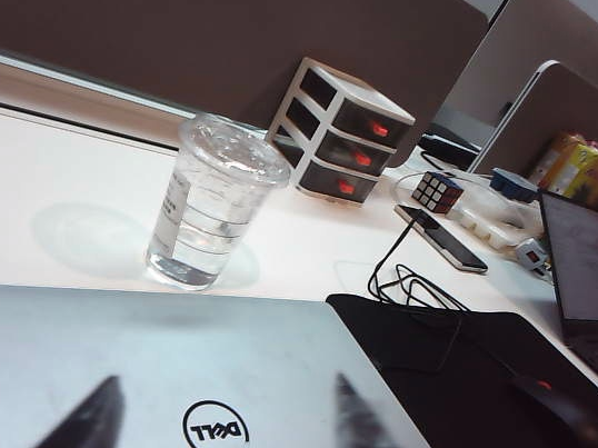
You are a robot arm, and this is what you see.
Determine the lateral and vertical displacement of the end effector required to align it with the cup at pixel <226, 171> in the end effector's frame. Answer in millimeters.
29 left, then 82 down
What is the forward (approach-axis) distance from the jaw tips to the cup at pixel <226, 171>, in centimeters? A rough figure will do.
26
